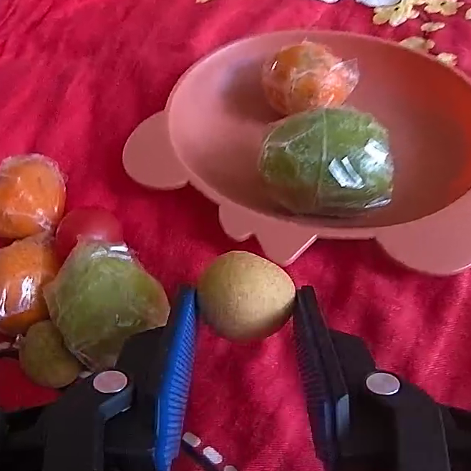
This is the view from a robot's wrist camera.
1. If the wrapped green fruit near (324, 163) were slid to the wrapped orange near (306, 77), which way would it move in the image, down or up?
up
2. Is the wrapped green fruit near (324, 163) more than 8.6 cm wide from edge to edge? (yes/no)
No.
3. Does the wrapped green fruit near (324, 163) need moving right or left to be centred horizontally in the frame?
left
